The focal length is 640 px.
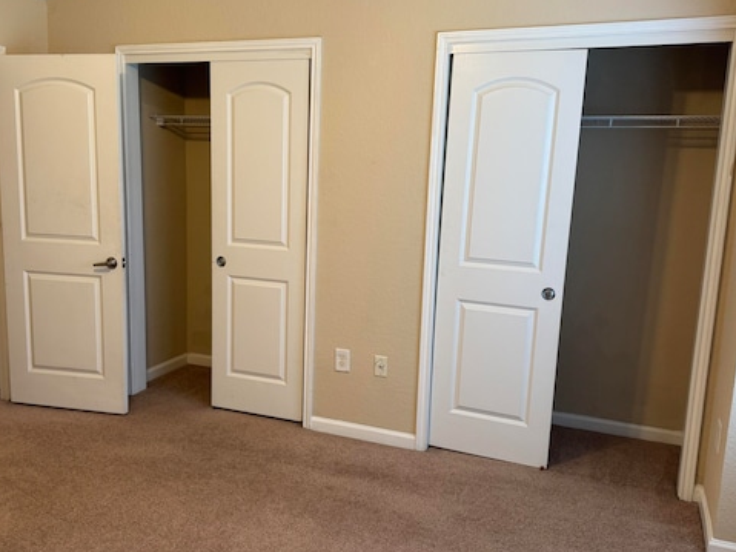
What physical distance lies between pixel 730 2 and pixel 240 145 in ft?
7.72

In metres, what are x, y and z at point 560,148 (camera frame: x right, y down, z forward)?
(0.88, -0.59, 3.02)

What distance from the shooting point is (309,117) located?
337cm

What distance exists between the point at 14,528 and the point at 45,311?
152 centimetres

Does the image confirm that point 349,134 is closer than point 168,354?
Yes

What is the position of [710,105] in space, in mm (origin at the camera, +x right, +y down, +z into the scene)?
(1757, -879, 3433)

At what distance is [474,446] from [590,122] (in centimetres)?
181

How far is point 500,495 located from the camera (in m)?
2.96

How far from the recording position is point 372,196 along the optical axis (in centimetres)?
330

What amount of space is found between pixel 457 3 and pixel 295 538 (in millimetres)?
2491

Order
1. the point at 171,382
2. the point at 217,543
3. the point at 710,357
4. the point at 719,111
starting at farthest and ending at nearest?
the point at 171,382
the point at 719,111
the point at 710,357
the point at 217,543

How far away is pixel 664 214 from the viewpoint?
3.54 meters

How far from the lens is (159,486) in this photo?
2838 mm

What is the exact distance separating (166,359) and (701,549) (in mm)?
3321

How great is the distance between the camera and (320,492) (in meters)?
2.89

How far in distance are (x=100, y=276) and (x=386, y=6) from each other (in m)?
2.14

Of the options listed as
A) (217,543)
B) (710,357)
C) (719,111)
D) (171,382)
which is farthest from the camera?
(171,382)

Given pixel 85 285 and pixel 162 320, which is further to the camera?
pixel 162 320

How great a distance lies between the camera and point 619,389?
3762mm

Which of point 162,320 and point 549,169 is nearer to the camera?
point 549,169

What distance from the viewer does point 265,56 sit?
11.1ft

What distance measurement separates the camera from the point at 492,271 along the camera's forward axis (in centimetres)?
320

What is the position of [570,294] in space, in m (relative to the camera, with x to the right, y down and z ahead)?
(1.16, 0.11, 3.77)
